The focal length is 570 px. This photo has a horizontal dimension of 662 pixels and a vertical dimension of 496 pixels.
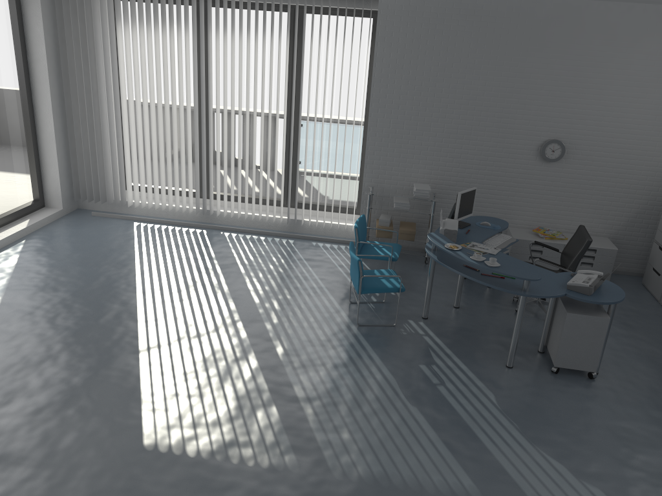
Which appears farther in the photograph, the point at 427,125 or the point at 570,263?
the point at 427,125

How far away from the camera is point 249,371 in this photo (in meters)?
4.80

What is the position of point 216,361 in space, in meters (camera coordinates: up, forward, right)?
(-0.98, 4.91, -0.98)

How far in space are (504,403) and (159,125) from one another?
220 inches

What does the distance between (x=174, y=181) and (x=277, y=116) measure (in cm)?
206

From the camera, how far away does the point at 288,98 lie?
7.75 meters

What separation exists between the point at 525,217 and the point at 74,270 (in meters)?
5.49

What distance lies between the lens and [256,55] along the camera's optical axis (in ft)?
23.8

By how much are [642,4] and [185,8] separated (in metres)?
5.31

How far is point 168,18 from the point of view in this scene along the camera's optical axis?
302 inches

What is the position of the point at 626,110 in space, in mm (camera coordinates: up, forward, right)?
(1616, 6743, 3471)

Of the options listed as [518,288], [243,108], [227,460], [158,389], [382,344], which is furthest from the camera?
[243,108]

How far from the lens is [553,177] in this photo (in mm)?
7128

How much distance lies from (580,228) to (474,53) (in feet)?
7.84

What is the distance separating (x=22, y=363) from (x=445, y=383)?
3497mm

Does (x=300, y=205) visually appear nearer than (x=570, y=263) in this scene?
No

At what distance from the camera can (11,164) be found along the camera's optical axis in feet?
24.3

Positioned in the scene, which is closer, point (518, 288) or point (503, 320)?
point (518, 288)

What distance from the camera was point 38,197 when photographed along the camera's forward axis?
25.9 feet

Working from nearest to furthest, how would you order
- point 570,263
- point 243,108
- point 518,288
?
point 518,288 < point 570,263 < point 243,108

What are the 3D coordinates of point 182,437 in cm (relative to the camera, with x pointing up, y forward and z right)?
(-132, 400, -104)

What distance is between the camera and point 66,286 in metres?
6.05

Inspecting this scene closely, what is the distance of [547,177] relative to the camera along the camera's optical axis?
23.4 ft
